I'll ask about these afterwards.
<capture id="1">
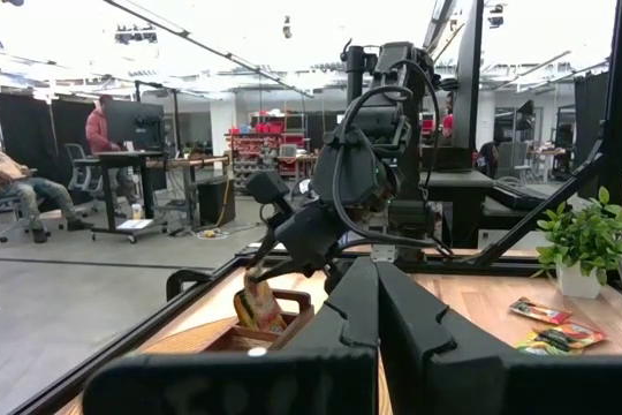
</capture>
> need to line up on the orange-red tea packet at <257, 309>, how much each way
left: 126 mm / down: 231 mm
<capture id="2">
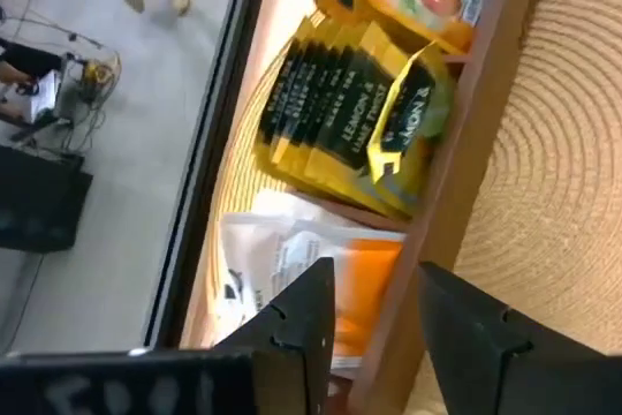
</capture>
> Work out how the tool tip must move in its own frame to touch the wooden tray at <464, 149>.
right: 42 mm / up: 25 mm / forward: 68 mm
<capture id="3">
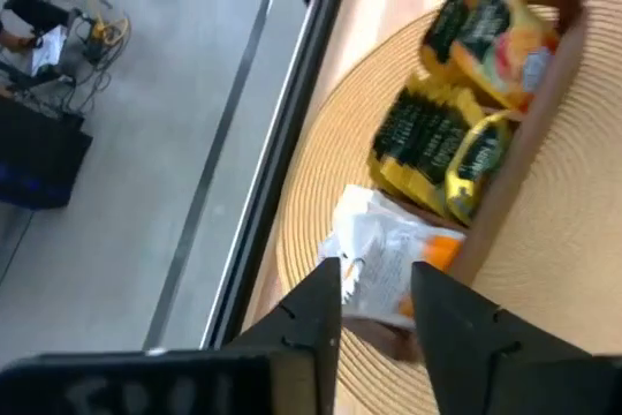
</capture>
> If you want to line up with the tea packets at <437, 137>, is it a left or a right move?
right
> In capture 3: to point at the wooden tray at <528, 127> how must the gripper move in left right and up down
right: 98 mm / up: 27 mm
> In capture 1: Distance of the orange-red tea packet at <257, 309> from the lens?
486 mm
